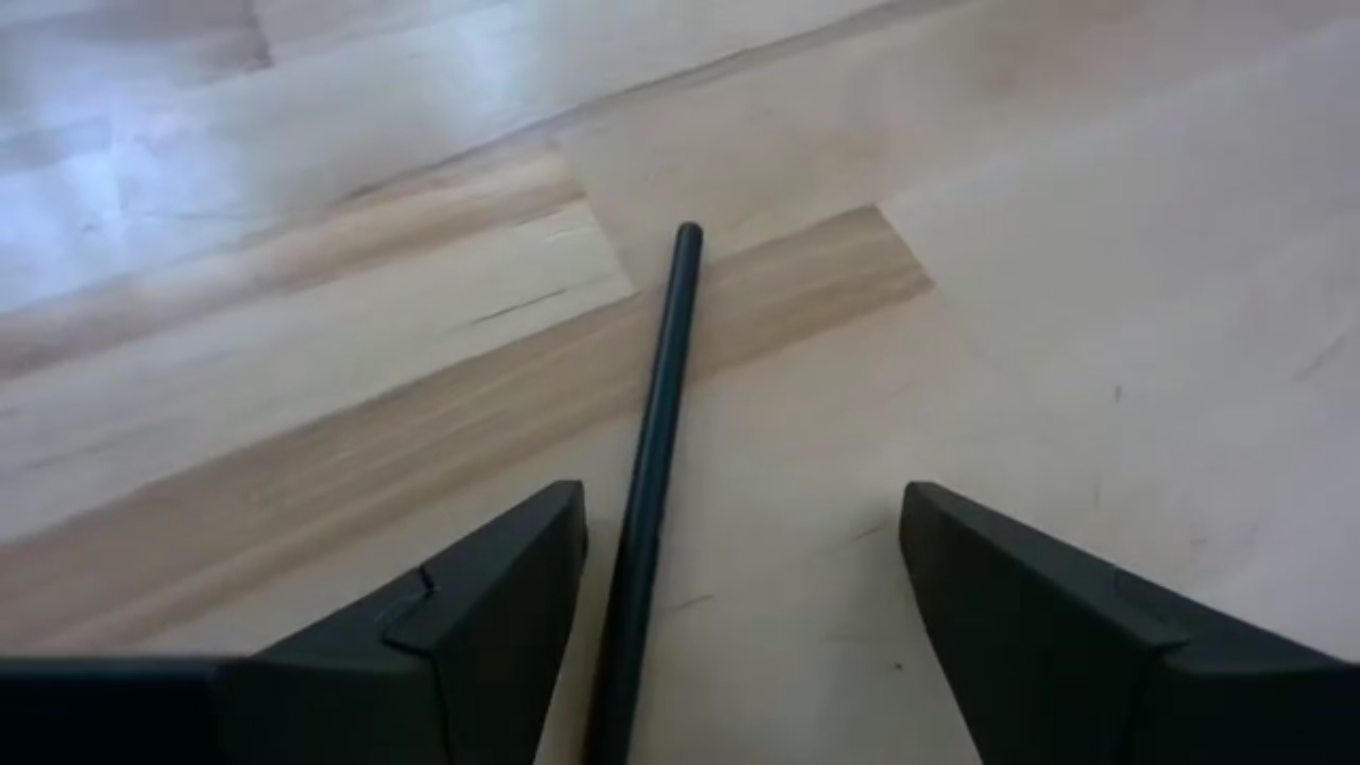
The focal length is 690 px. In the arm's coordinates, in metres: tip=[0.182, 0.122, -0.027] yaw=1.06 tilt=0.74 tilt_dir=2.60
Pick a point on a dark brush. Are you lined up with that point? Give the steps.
Dark brush: pixel (653, 460)
Going straight down, the gripper lands at: (749, 510)
Offset right in the image ≈ -0.015 m
Offset up in the image ≈ 0.003 m
Image right, in the arm's axes = (cos(yaw), sin(yaw)) = (cos(1.06), sin(1.06)) = (0.489, 0.872)
Image up, in the arm's axes = (-sin(yaw), cos(yaw)) = (-0.872, 0.489)
Move = offset right × image right + offset up × image up = -0.015 × (0.489, 0.872) + 0.003 × (-0.872, 0.489) = (-0.010, -0.012) m
Goal = tip + move = (0.182, 0.122) + (-0.010, -0.012) = (0.172, 0.110) m
Length of the move = √((-0.010)² + (-0.012)²) = 0.016 m
Lined up (within 0.02 m)? 0.016 < 0.02, so yes
